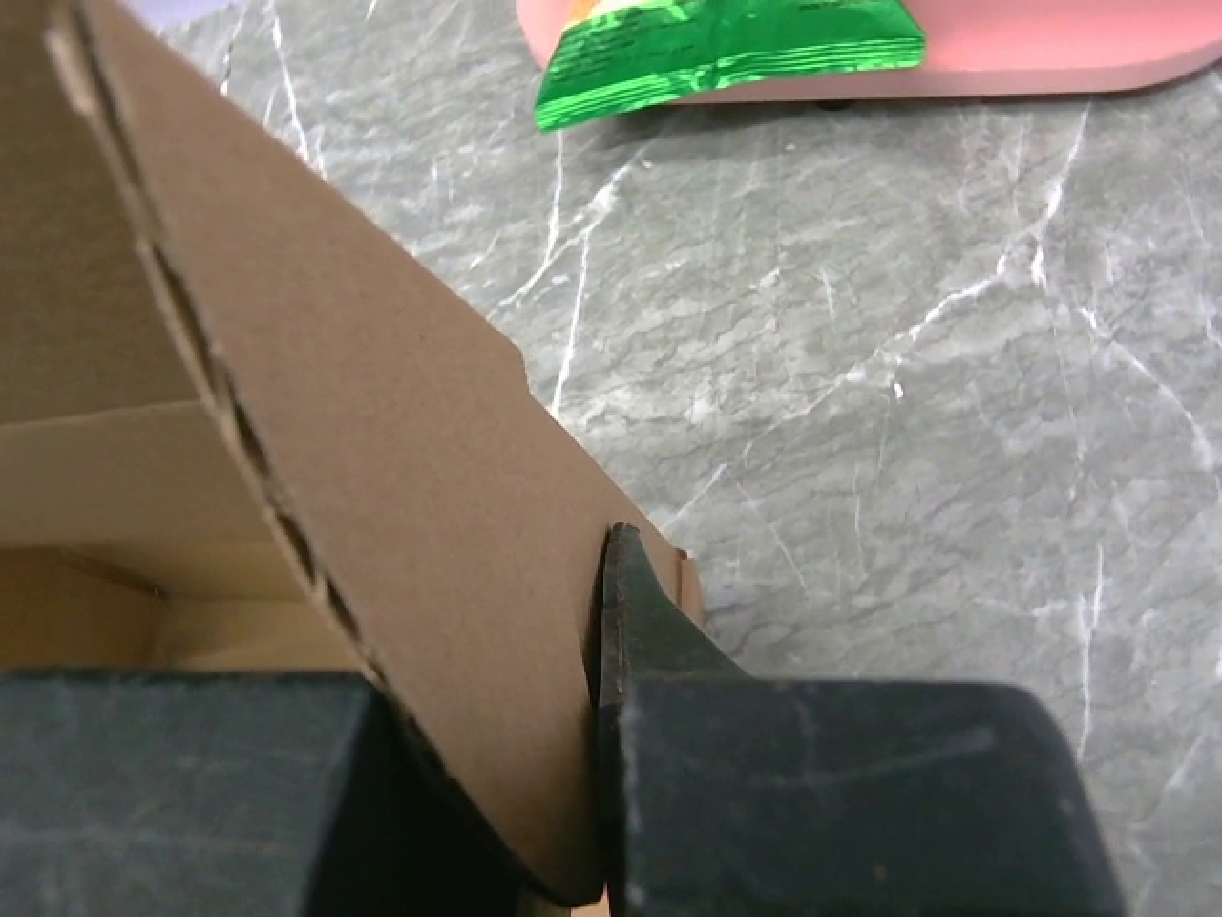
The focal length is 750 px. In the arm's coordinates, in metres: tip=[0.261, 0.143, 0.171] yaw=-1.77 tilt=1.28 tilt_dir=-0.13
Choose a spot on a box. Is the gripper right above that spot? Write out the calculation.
Box: pixel (277, 457)
Spot straight below the gripper: (598, 547)
Offset right in the picture ~ 0.002 m
Offset up in the picture ~ -0.020 m (measured in the arm's xy plane; from this camera angle, the point appears above the landing spot)
Picture right, in the arm's axes = (cos(yaw), sin(yaw)) = (cos(-1.77), sin(-1.77)) = (-0.198, -0.980)
Picture up, in the arm's axes = (-sin(yaw), cos(yaw)) = (0.980, -0.198)
Move = offset right * picture right + offset up * picture up = 0.002 * (-0.198, -0.980) + (-0.020) * (0.980, -0.198) = (-0.020, 0.002) m
New position = tip + move = (0.261, 0.143) + (-0.020, 0.002) = (0.241, 0.145) m
Distance to move = sqrt((-0.020)**2 + 0.002**2) = 0.02010 m
Lined up (within 0.02 m)? 0.02010 >= 0.02, so no
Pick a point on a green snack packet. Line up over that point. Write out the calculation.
Green snack packet: pixel (631, 56)
Spot straight below the gripper: (598, 547)
Offset right in the picture ~ -0.017 m (measured in the arm's xy plane; from this camera angle, the point appears right of the landing spot)
Offset up in the picture ~ 0.271 m
Picture right, in the arm's axes = (cos(yaw), sin(yaw)) = (cos(-1.77), sin(-1.77)) = (-0.198, -0.980)
Picture up, in the arm's axes = (-sin(yaw), cos(yaw)) = (0.980, -0.198)
Move = offset right * picture right + offset up * picture up = -0.017 * (-0.198, -0.980) + 0.271 * (0.980, -0.198) = (0.269, -0.037) m
New position = tip + move = (0.261, 0.143) + (0.269, -0.037) = (0.530, 0.106) m
Distance to move = sqrt(0.269**2 + (-0.037)**2) = 0.272 m
Already lined up (within 0.02 m)? 0.272 >= 0.02, so no
